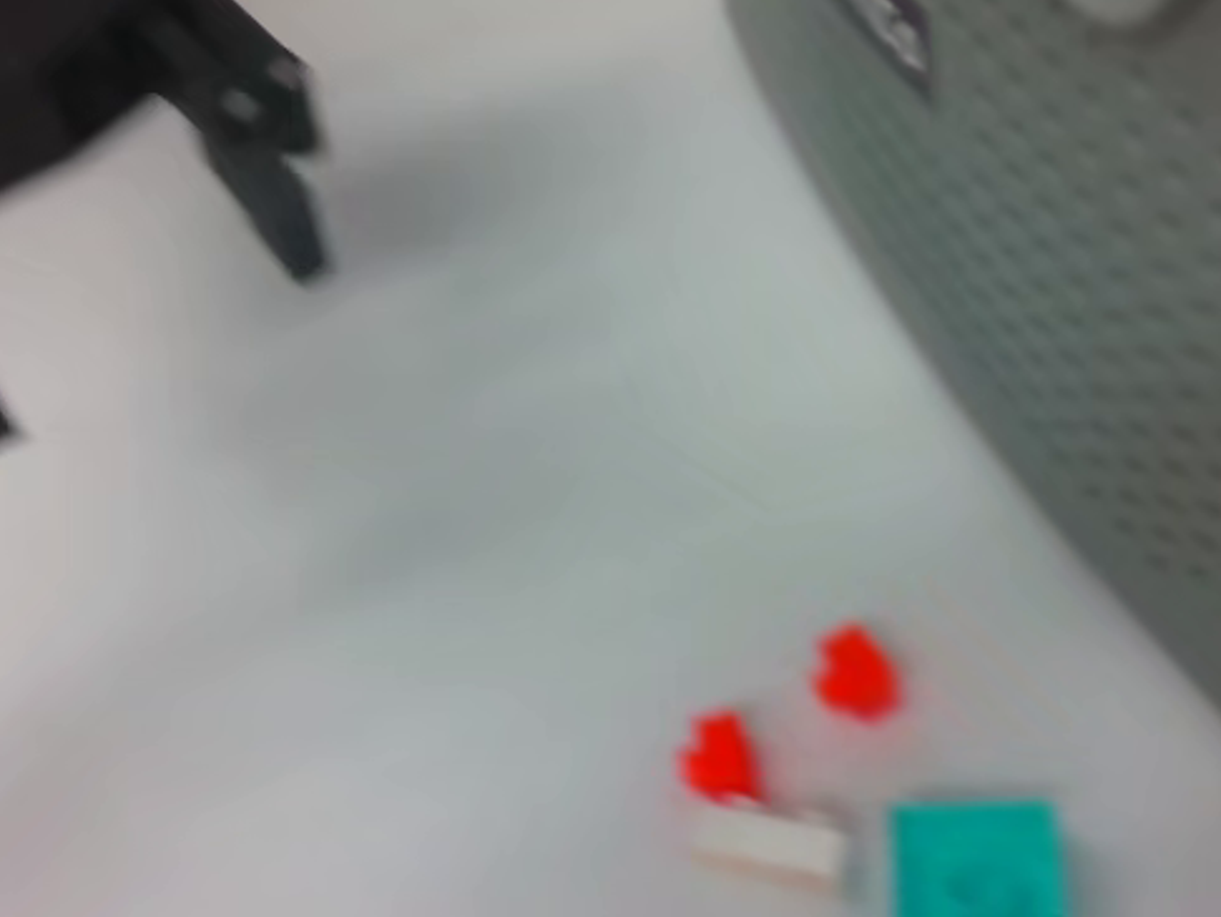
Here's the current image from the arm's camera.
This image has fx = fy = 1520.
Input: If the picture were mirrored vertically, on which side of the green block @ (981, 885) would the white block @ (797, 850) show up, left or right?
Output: left
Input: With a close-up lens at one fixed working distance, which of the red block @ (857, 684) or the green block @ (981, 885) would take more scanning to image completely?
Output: the green block
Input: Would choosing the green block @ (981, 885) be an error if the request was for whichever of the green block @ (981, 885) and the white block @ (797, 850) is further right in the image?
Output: no
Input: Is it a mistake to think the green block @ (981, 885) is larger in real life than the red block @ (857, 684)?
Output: no
